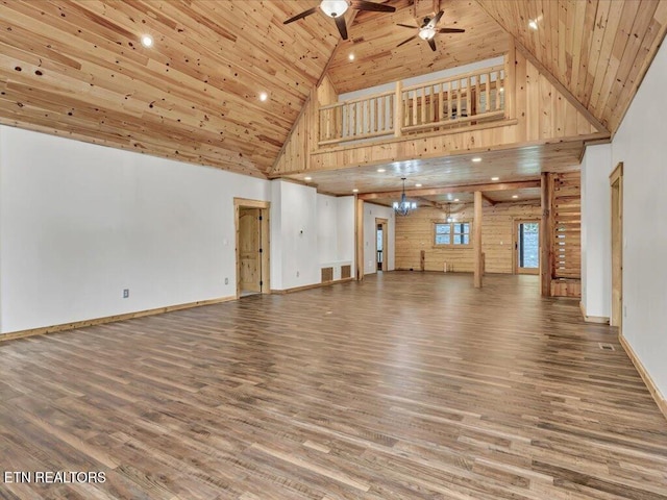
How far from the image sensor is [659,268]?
8.70ft

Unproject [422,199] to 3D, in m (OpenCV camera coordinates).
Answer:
(3.09, -1.75, 12.86)

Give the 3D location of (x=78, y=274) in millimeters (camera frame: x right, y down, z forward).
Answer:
(-3581, 344, 5207)

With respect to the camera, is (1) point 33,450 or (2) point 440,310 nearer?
(1) point 33,450

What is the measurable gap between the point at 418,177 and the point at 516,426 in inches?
262

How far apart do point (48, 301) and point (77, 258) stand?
655 millimetres

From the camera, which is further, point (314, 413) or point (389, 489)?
point (314, 413)

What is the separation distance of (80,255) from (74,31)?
9.30 ft

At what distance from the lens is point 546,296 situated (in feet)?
24.8

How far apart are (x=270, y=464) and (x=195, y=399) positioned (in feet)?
3.51

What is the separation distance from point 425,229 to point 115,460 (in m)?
13.5

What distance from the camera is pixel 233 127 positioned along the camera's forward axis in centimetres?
660

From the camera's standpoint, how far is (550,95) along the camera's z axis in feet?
17.4

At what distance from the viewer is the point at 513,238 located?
1288cm

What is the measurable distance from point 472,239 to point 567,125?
28.8ft

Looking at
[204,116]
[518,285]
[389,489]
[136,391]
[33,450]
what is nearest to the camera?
[389,489]

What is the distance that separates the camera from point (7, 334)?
4547mm

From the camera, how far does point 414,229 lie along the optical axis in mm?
14727

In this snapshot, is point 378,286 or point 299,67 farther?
point 378,286

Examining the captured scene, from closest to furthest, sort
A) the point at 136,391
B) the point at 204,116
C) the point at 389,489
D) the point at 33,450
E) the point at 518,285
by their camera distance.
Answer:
the point at 389,489 → the point at 33,450 → the point at 136,391 → the point at 204,116 → the point at 518,285

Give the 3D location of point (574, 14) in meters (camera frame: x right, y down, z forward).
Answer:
(2.20, -2.16, 3.38)

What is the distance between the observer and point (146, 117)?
5422 millimetres

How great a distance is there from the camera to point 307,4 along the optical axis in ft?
18.9
